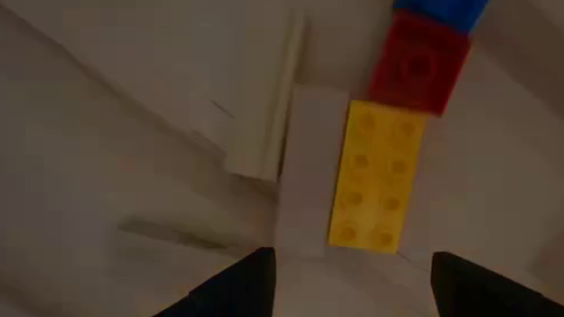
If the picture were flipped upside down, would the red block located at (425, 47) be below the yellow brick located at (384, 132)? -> Yes.
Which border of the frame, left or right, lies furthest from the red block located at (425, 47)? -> Left.
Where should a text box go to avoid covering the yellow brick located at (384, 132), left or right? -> Left.
